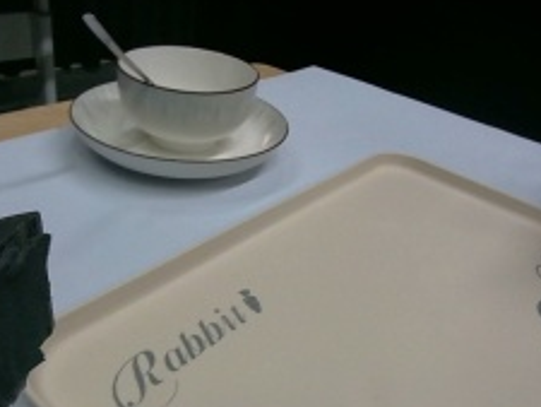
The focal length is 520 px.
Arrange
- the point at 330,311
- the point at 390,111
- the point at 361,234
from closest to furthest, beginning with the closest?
the point at 330,311 → the point at 361,234 → the point at 390,111

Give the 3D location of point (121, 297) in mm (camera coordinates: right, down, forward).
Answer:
(-78, 49, 268)

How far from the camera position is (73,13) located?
2.321 meters

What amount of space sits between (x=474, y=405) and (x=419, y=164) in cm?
25.9

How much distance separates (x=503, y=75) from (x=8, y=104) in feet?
5.717

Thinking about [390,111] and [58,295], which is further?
[390,111]

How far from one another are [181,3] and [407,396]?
9.057 feet

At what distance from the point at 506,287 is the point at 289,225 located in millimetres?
148

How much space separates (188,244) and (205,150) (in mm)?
120

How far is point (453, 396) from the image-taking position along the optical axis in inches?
10.12

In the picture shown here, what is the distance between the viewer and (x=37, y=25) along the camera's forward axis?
5.652 feet

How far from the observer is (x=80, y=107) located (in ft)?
1.415

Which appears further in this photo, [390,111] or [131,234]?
[390,111]

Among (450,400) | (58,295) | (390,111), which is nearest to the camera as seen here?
(450,400)

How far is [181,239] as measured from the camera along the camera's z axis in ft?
1.110

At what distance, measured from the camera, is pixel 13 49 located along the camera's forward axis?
1.744 m

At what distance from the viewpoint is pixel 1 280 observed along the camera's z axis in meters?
0.076

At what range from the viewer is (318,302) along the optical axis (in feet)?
0.993

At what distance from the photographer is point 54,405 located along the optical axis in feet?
0.695

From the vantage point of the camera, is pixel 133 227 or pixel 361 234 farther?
pixel 361 234

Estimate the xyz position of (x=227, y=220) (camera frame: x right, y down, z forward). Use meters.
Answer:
(-0.031, 0.012, 0.366)

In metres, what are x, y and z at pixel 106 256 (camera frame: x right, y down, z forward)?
(-0.099, 0.032, 0.310)

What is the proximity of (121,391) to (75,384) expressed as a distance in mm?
20
